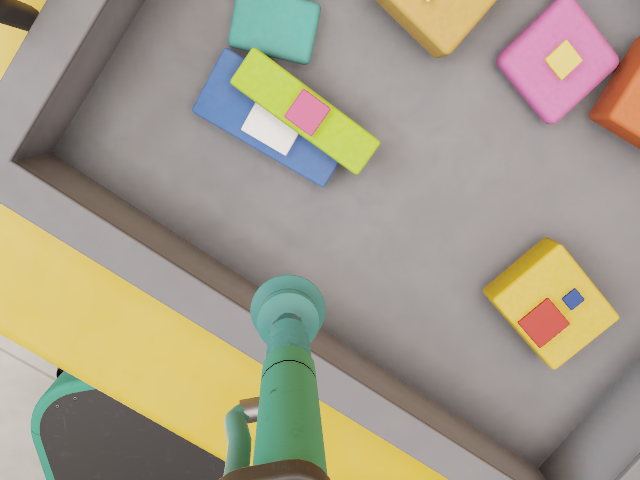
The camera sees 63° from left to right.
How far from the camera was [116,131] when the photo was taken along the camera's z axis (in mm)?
451

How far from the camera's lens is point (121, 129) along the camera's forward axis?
0.451 m

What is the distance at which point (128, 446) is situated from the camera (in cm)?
105.0

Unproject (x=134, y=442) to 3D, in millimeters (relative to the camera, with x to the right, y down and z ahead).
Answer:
(-372, 406, 1049)

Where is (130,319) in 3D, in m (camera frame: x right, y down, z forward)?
(-0.183, 0.077, 0.505)

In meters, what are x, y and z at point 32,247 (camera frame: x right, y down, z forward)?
(-0.265, 0.007, 0.482)

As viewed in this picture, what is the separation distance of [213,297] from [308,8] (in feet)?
0.807

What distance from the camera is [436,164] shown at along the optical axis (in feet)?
1.558

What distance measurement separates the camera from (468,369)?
52.7cm

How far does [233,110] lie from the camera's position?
1.434 feet

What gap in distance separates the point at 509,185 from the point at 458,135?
68 mm

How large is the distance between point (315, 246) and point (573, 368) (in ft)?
0.970

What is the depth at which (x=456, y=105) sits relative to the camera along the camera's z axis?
0.463 metres

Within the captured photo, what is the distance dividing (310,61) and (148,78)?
0.452 feet

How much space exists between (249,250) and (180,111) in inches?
5.37

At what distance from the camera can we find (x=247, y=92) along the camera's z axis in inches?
16.57

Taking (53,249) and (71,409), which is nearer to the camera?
(53,249)

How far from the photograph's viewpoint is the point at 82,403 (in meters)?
1.021

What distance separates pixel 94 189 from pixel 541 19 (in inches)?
15.76

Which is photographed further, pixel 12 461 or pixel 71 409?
pixel 12 461

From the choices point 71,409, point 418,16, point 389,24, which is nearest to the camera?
point 418,16

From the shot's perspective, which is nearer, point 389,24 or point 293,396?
point 293,396

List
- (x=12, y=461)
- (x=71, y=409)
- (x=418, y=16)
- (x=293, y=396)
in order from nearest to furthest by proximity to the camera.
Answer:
1. (x=293, y=396)
2. (x=418, y=16)
3. (x=71, y=409)
4. (x=12, y=461)
